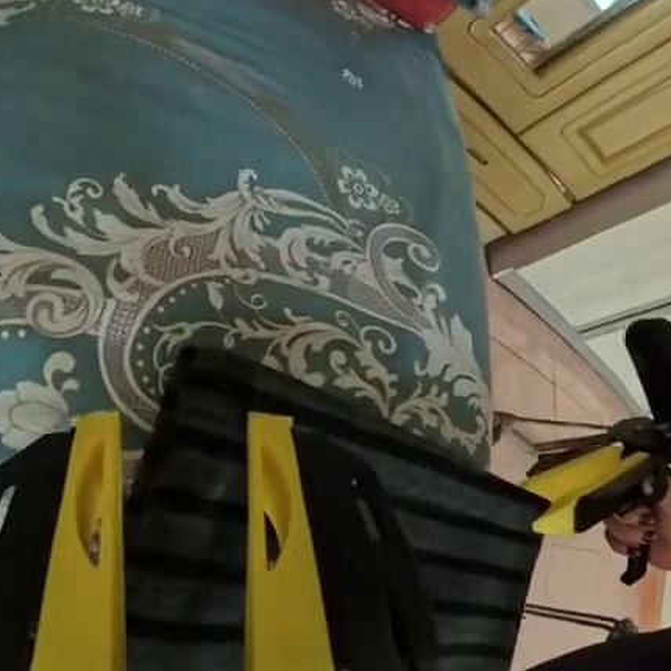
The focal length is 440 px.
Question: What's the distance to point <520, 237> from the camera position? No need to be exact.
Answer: 159 cm.

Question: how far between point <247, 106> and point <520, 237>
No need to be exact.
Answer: 149 cm.

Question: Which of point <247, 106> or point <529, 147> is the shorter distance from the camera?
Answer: Point <247, 106>.

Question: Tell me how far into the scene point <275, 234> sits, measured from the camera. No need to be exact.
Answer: 28 cm.

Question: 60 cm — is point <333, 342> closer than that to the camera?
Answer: Yes.

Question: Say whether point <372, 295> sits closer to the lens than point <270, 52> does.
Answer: Yes.

